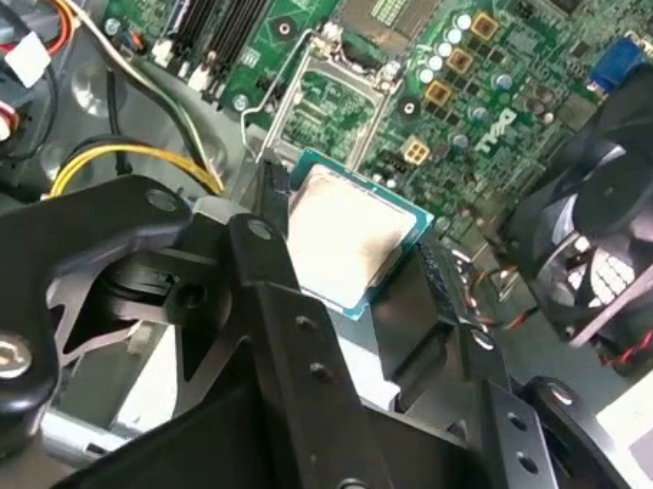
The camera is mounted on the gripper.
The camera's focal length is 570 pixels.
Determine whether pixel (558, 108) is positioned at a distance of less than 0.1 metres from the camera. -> No
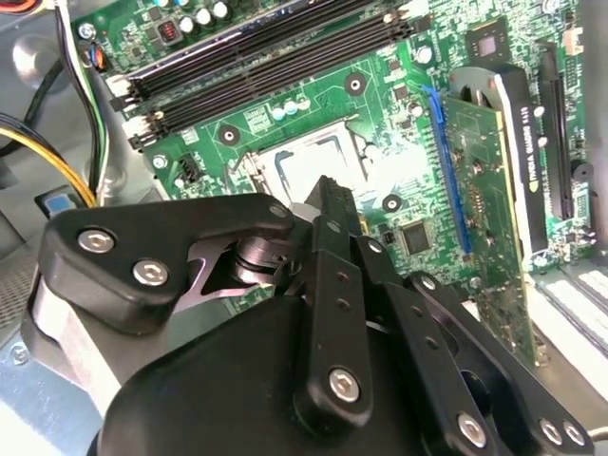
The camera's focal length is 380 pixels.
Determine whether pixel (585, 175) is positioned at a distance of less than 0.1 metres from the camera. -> No
